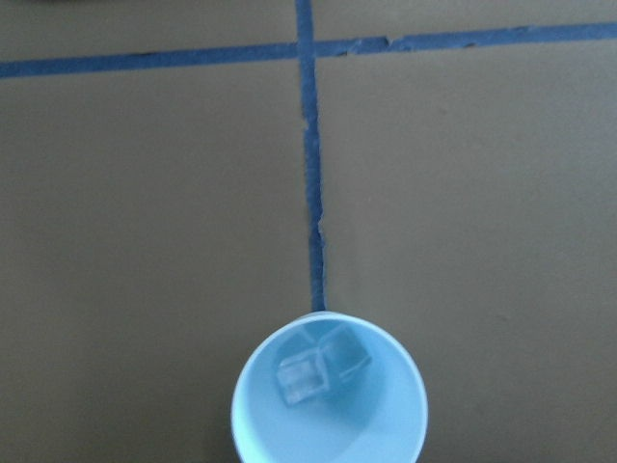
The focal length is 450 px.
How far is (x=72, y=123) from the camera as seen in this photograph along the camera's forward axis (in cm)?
27.5

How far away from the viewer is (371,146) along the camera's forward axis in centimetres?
27.3

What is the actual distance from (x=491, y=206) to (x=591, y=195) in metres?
0.062

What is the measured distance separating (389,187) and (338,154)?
1.46 inches

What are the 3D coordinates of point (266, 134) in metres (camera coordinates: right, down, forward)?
(-0.027, -0.059, 0.274)

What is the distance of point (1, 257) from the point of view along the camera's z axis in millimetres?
272

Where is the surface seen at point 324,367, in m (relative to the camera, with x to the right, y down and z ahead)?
(0.009, 0.080, 0.262)

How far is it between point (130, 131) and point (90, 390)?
0.522 feet

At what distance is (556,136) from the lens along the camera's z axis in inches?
10.73

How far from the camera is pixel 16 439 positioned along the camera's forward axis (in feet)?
0.879

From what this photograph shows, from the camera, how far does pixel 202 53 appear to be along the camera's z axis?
0.907ft

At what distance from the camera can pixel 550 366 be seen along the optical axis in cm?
26.7

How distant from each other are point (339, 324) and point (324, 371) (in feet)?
0.094

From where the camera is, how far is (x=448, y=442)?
0.265 metres

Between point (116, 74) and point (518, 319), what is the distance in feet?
0.945

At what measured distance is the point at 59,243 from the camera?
27.3 centimetres

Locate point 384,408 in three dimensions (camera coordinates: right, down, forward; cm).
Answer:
(4.4, 10.4, 26.1)

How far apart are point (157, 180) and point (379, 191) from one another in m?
0.136
